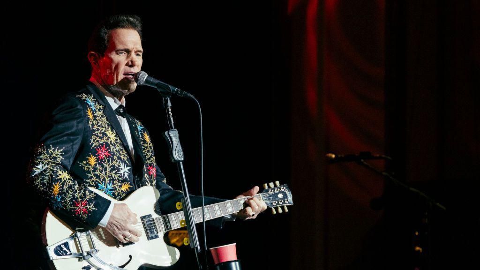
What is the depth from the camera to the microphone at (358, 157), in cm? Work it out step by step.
Edges: (326, 159), (388, 156)
True size across the view ≈ 22.4 cm
Size in the image = √((388 − 326)² + (159 − 156)²) = 62 px
Focal length ≈ 2180 px
Depth = focal length × true size / size in the image = 2180 × 22.4 / 62 = 787.6 cm
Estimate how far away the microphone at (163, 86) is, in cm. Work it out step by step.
Edges: (137, 72), (193, 99)
True size across the view ≈ 20.9 cm
Size in the image = √((193 − 137)² + (99 − 72)²) = 62 px
Depth = focal length × true size / size in the image = 2180 × 20.9 / 62 = 734.9 cm
